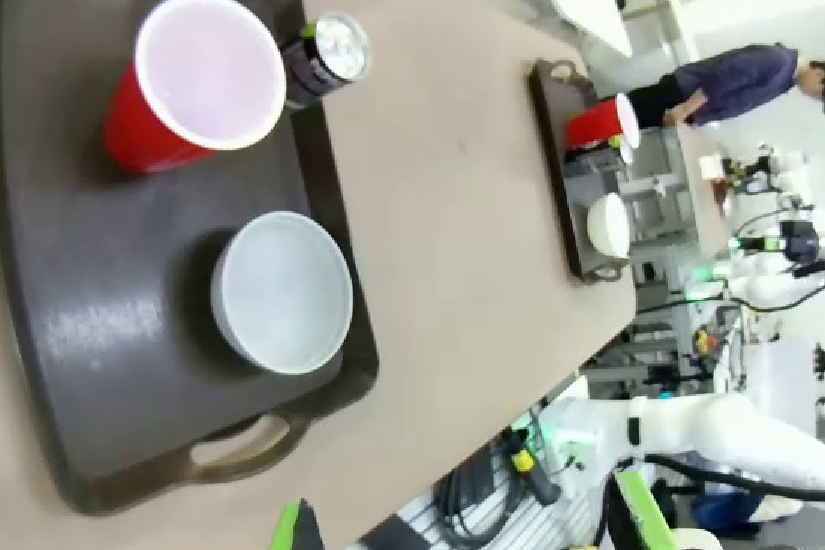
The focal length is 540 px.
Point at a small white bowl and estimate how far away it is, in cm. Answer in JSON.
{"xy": [607, 222], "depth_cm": 89.2}
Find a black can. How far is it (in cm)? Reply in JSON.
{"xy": [327, 57], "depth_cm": 33.0}
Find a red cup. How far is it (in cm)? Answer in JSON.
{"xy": [201, 90], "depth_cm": 33.7}
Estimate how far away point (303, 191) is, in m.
0.453
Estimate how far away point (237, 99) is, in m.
0.323
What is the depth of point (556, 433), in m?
1.055
